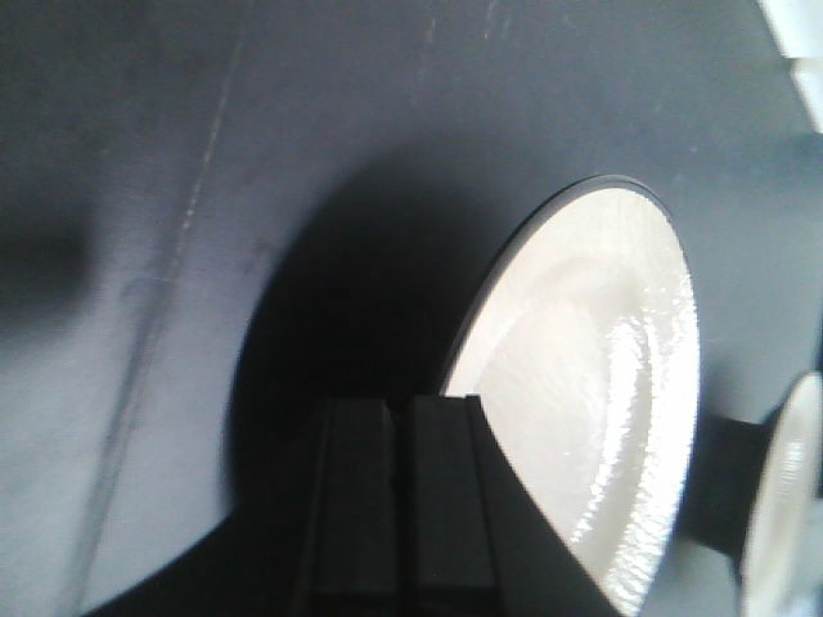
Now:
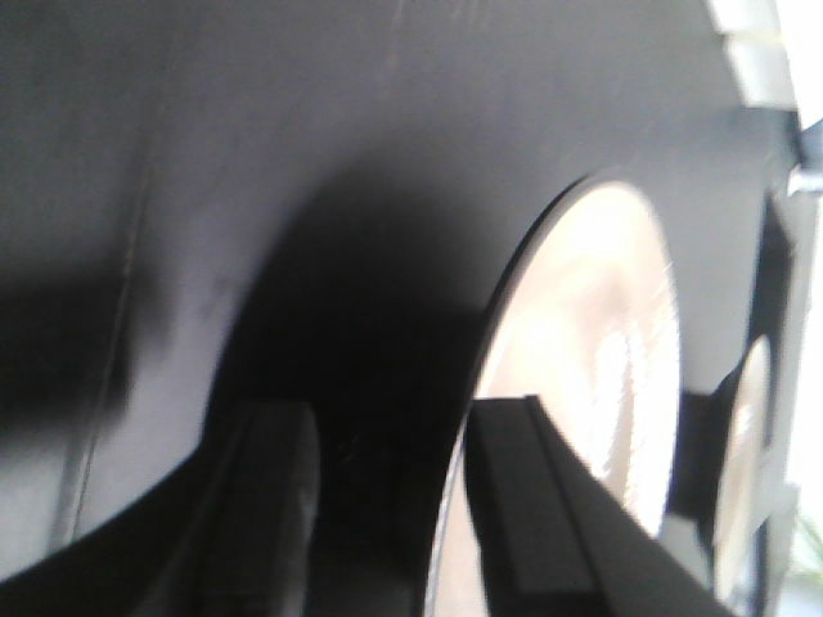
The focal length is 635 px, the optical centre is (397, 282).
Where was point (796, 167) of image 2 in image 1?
out of view
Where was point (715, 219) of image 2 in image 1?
[776, 246]
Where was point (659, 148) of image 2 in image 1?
[707, 169]
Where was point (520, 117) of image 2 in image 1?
[551, 129]
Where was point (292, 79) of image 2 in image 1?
[332, 84]
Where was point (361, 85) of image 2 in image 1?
[394, 92]
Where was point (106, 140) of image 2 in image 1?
[177, 124]
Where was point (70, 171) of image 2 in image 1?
[148, 145]
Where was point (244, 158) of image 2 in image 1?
[287, 146]
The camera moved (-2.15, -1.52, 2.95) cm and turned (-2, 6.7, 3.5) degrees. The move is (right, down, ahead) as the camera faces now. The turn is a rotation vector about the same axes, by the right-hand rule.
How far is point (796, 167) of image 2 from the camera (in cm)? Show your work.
Same point in image 1: out of view, so can't triangulate
Estimated depth ≈ 96.9 cm
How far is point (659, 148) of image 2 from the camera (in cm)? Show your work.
Same point in image 1: (707, 169)
Lens distortion: small
Corrected for the turn = (707, 169) rotated by (2, -6.7, -3.5) degrees = (614, 136)
Parallax in x = 614 − 659 = -45 px
Pixels from centre = 614 − 397 = 217 px
Depth = (focal length × move right − pixels from centre × move ahead) ÷ parallax = (635 × (-2.15) − 217 × 2.95) ÷ (-45) = (-1365.25 − 640.15) ÷ (-45) = -2005.4 ÷ (-45) = 44.6 cm
